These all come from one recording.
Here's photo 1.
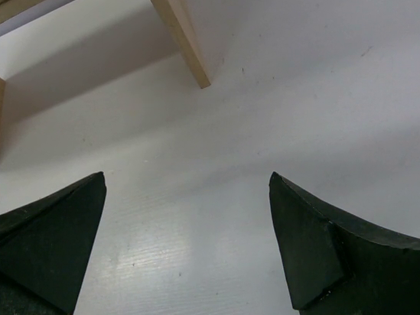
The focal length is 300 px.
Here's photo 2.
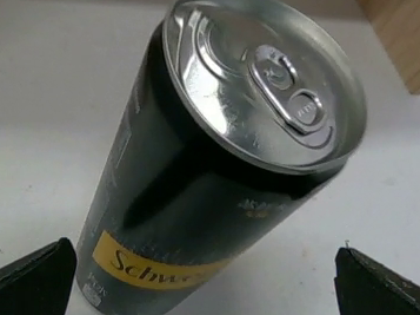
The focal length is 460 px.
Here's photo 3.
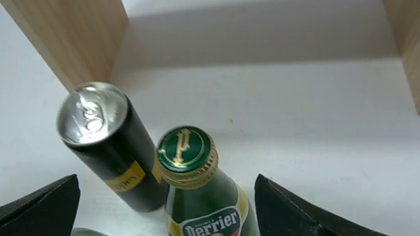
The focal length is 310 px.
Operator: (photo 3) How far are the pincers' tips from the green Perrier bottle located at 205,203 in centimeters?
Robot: It's 2.7 cm.
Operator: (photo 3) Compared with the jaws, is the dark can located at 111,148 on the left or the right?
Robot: Left, as far as I can tell.
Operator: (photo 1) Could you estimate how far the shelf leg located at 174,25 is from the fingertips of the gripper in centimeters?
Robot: 22.1 cm, roughly.
